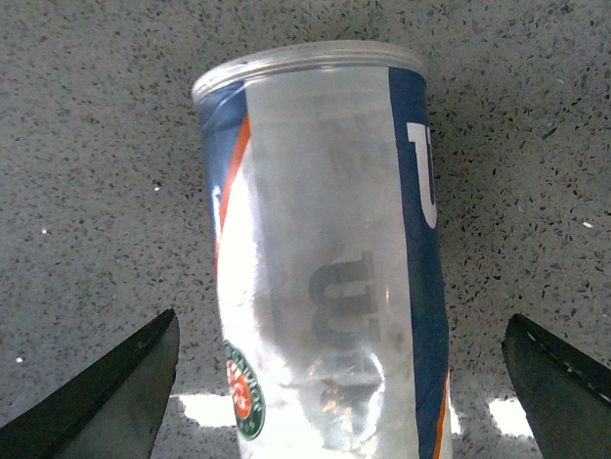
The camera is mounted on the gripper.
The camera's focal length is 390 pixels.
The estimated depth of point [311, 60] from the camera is 0.097m.
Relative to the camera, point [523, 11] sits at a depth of 0.143m.
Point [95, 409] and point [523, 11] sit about 0.178m from each other.
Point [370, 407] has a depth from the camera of 0.102m.
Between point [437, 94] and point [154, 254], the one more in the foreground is point [437, 94].
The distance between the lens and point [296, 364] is 0.103m.
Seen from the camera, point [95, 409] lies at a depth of 0.065m.
